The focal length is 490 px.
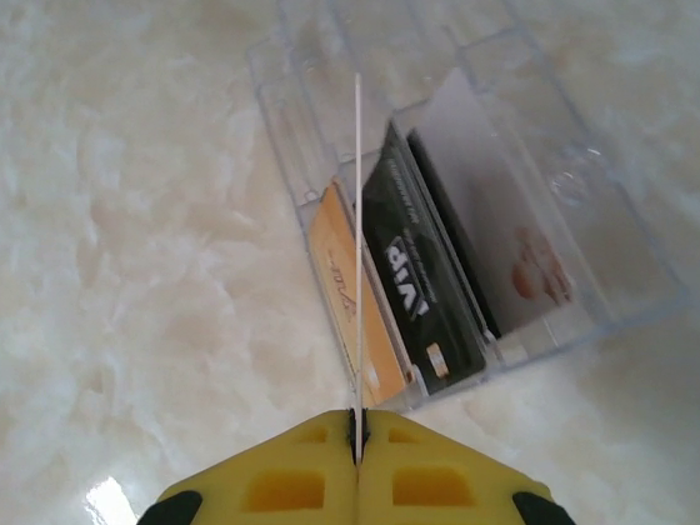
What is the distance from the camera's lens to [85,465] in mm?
231

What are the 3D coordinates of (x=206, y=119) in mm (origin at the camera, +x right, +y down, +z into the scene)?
(-83, -83, 283)

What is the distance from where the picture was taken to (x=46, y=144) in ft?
0.965

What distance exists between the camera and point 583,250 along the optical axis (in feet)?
0.751

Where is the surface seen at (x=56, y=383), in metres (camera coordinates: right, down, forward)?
(-0.146, 0.060, 0.246)

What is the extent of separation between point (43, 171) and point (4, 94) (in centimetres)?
7.2

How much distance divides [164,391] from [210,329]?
36 millimetres

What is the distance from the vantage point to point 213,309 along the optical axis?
247 mm

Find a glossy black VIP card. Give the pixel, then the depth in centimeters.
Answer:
(418, 275), 18.1 centimeters

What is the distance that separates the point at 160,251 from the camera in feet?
0.856

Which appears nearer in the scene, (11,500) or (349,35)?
(11,500)

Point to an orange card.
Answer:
(349,304)

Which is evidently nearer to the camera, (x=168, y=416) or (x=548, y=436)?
(x=548, y=436)

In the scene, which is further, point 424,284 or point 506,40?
point 506,40

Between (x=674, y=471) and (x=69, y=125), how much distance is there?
1.178ft

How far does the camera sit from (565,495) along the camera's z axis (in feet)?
0.656

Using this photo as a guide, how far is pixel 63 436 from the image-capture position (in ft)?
0.778

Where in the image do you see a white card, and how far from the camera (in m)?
(506,229), 0.153 m

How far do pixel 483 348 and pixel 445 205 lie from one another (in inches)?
2.10

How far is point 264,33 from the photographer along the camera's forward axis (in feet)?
0.978
